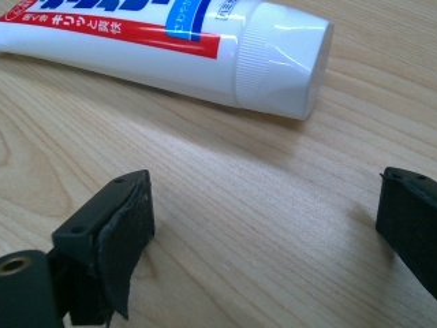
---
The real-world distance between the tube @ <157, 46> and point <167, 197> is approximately 54 mm.
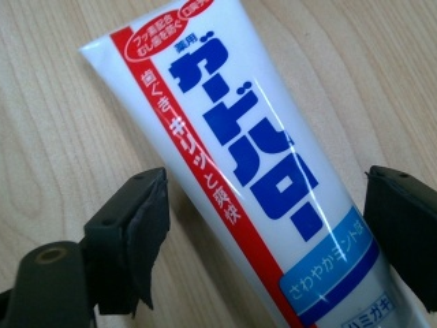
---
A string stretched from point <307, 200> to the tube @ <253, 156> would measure 20 mm.
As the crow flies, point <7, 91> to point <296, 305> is 121 mm.
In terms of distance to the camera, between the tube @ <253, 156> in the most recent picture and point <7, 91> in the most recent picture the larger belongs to point <7, 91> in the most recent picture.
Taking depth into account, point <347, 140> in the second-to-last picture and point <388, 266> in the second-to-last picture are 50 mm apart.
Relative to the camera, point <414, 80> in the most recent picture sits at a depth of 123 mm.
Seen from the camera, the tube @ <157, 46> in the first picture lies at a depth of 108 mm.
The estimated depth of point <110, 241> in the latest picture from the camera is 62 mm.
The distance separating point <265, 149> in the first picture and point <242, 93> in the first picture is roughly 26 mm.
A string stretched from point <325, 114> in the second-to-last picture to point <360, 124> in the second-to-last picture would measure 15 mm.
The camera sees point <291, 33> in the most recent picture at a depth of 122 mm.
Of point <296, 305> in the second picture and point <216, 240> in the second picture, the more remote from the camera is point <216, 240> in the second picture.
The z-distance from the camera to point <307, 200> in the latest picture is 80 mm.
